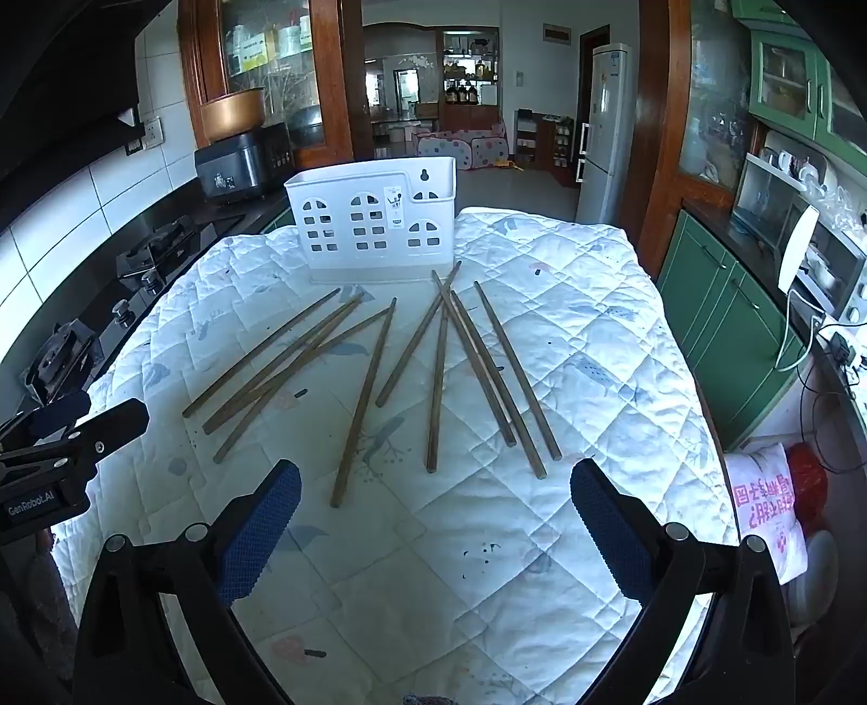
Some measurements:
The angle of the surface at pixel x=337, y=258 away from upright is 3°.
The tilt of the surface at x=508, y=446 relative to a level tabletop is 0°.
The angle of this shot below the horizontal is 45°.
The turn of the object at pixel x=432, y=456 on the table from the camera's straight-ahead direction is 6°.
